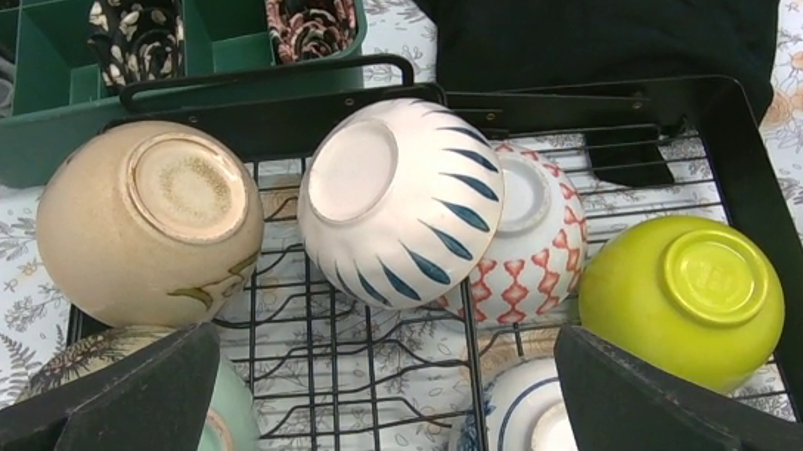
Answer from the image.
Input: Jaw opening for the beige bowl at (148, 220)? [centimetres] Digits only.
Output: 10.8
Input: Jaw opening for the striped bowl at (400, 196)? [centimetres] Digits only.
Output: 9.7
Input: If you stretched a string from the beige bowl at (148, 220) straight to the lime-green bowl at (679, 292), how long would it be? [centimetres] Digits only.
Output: 26.0
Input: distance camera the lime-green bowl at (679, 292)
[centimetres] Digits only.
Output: 29.1
